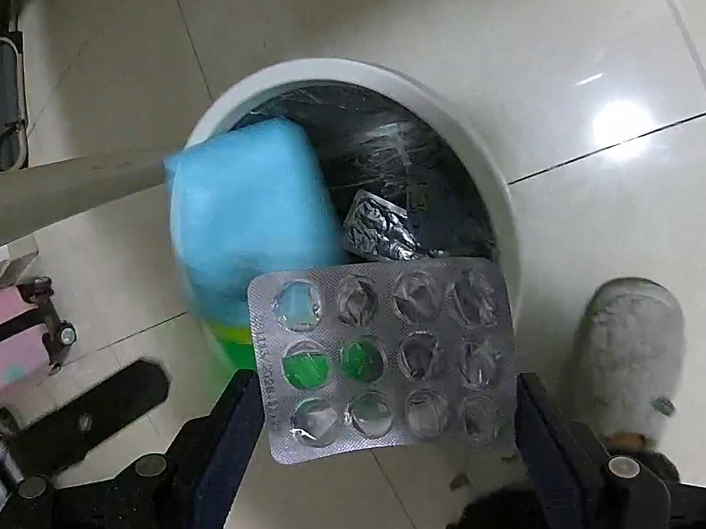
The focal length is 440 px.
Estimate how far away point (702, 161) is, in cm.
35.2
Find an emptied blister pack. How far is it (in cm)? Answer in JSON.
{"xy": [369, 354], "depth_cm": 12.2}
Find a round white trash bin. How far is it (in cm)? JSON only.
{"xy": [258, 88], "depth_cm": 23.7}
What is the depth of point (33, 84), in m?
0.748
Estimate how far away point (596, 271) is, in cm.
43.1
